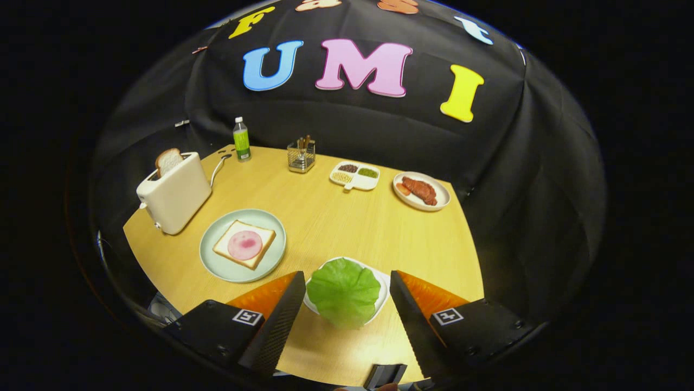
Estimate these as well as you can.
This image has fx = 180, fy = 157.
Prompt: Find the table. Give the pixel, then the depth in mm. (Use "skip" if it's out of view.)
Response: x=335, y=222, 422 mm

Prompt: How far is the green bottle at x=241, y=140 located from point x=321, y=155? A rough figure will do. Tell me briefly. (Use "skip" if it's out of view.)
Response: They're about 349 mm apart.

Prompt: Point x=491, y=181 or the pale green plate, farther from camera? Tell me briefly. (Use "skip" if it's out of view.)
Response: I think point x=491, y=181.

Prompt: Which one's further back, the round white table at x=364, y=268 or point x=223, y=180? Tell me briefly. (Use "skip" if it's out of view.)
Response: skip

Prompt: Of point x=267, y=153 and point x=316, y=82, which lies nearer to the camera? Tell me briefly.
Response: That's point x=316, y=82.

Prompt: Which is nearer to the camera, would you say: point x=220, y=257 or point x=417, y=101? Tell me briefly.
Response: Point x=220, y=257 sits closer.

